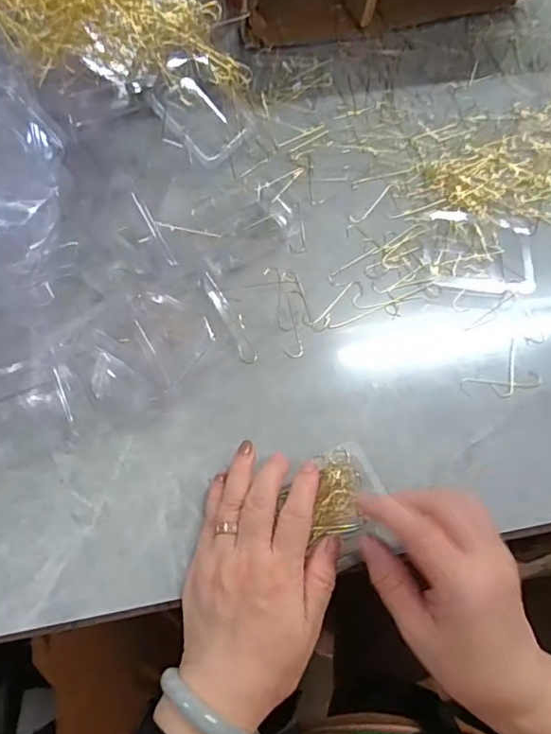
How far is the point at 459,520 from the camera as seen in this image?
30.5 cm

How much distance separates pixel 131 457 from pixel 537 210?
43.9 centimetres

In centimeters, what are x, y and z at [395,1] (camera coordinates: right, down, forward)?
(14.0, -44.0, 67.1)

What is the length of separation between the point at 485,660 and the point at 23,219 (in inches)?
17.02

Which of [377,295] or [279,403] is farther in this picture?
[377,295]

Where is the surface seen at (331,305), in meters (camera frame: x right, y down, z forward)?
(0.045, -0.050, 0.449)

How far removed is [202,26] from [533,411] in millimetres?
411

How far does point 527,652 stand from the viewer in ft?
0.953

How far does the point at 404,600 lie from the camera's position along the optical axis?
300 mm

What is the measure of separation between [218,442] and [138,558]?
9.8cm

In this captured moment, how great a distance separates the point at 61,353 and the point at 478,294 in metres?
0.351

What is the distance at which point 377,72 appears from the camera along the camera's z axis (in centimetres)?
60.4

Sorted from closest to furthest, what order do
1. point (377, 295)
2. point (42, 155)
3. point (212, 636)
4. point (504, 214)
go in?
point (212, 636)
point (42, 155)
point (377, 295)
point (504, 214)

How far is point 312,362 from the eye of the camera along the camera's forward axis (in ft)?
1.398

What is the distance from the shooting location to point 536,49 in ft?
2.157

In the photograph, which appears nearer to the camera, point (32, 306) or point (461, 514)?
point (461, 514)

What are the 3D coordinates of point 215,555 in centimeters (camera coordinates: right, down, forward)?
(-3.9, 11.8, 32.0)

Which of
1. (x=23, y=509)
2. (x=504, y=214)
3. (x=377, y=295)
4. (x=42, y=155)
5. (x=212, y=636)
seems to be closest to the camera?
(x=212, y=636)

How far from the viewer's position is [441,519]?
30.2cm

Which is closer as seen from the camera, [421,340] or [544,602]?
[421,340]

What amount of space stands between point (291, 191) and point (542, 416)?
29.1 centimetres

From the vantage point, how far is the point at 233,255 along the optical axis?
18.11 inches

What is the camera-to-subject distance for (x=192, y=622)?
1.029 ft
